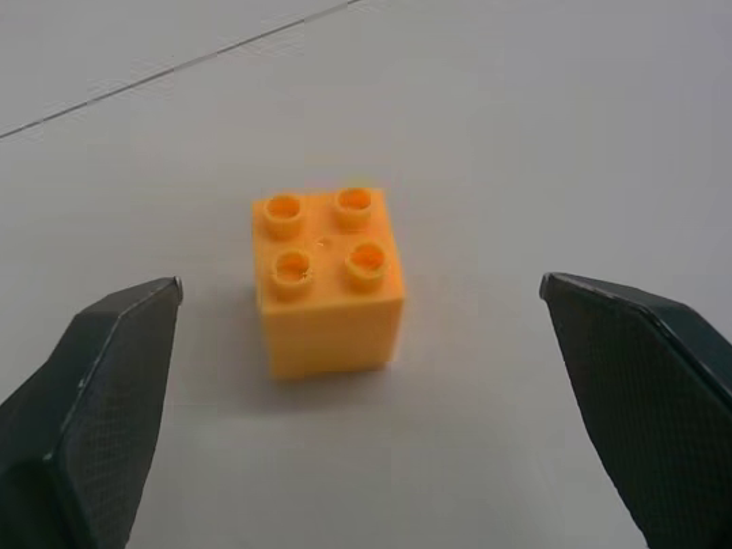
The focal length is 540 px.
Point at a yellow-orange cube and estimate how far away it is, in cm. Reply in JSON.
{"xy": [325, 281], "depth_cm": 10.5}
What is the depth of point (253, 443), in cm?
11.3
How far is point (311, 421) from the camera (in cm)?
11.7
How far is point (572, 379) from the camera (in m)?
0.091
